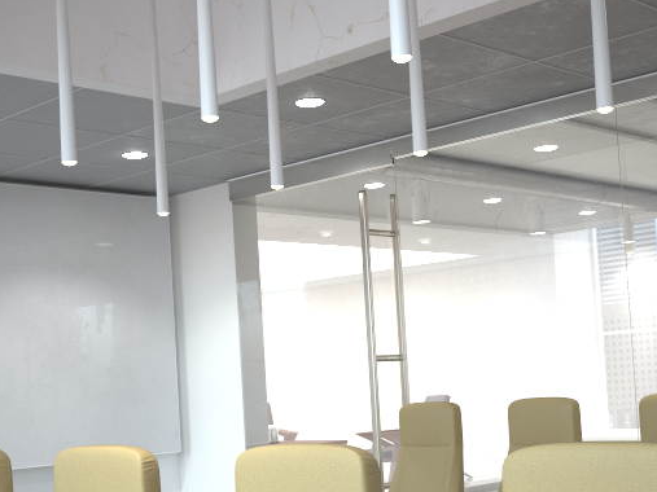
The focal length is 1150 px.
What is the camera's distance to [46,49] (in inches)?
271

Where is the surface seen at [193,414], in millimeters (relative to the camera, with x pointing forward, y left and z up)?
(11068, 1312, -1644)

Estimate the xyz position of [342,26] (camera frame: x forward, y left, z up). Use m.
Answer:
(6.89, -0.08, 1.29)

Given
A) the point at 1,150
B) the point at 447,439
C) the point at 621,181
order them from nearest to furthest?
the point at 447,439
the point at 621,181
the point at 1,150

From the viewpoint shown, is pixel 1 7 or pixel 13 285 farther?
pixel 13 285

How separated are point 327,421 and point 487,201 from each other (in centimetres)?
244

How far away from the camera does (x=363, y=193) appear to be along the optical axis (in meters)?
9.37

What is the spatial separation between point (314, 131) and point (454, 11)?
2.79 meters

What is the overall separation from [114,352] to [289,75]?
13.8 ft

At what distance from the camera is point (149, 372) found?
1081cm

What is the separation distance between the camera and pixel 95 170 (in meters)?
9.94

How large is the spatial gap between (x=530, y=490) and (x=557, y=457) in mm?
90

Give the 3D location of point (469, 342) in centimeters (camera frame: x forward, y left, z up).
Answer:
(880, -108, -74)

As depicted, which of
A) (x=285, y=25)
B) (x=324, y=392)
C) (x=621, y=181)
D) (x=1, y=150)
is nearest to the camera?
(x=285, y=25)

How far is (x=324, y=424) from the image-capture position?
32.2 feet

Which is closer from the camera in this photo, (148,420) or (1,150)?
(1,150)

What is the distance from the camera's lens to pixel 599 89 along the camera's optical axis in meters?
4.91

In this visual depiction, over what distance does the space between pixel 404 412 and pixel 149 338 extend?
14.8ft

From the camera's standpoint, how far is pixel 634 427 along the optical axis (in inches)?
308

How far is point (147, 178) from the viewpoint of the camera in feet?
34.3

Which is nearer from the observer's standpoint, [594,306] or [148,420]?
[594,306]

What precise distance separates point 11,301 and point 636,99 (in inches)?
212

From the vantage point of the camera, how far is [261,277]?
10447 mm
